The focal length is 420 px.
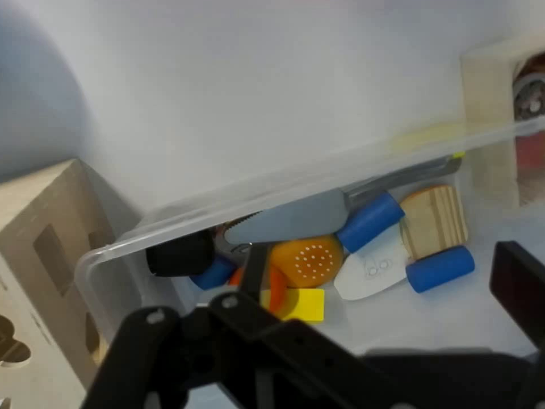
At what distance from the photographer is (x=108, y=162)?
347 millimetres

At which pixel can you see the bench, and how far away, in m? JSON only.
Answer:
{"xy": [251, 96], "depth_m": 0.341}

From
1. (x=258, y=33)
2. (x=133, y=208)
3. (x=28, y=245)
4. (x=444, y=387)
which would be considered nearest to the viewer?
(x=444, y=387)

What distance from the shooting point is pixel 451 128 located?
368 mm

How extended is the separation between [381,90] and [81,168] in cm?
25.3

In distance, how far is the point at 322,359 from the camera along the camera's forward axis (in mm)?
85

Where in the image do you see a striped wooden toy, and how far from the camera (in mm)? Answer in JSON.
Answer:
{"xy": [435, 222], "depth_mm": 401}

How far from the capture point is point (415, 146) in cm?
35.6

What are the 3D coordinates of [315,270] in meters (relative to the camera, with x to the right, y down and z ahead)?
(0.041, 0.063, 0.391)

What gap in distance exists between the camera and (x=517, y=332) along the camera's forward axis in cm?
49.2

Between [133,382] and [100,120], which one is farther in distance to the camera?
[100,120]

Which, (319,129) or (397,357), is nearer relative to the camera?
(397,357)

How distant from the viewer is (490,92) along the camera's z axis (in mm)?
330

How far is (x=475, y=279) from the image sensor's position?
45.0cm

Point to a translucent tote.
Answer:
(280, 195)

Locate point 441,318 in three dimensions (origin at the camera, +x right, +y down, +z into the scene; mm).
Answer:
(194, 132, 465)

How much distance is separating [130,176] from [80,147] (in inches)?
1.67

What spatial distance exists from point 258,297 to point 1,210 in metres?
0.201

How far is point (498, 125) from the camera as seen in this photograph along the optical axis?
33.5cm

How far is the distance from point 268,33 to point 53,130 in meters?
0.181
